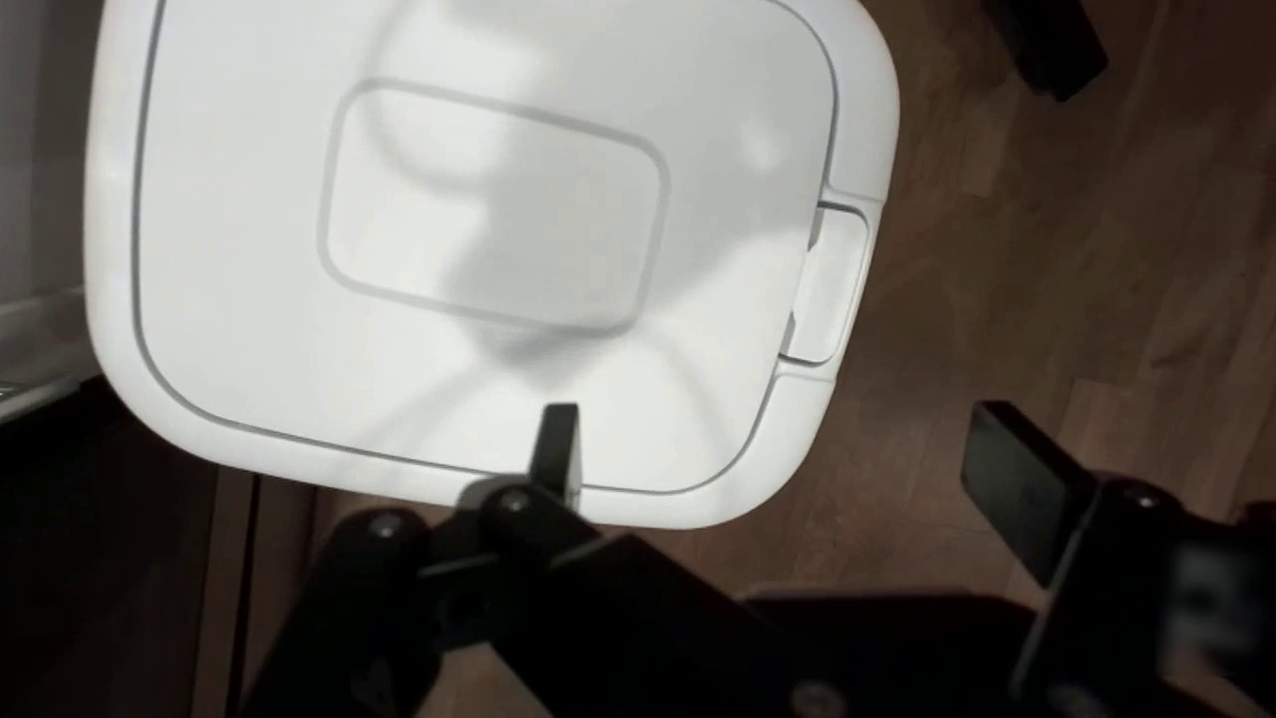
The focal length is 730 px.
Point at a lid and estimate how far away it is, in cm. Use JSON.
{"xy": [488, 398], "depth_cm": 37.6}
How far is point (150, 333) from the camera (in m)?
0.355
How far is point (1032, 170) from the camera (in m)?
1.018
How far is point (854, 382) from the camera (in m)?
1.052
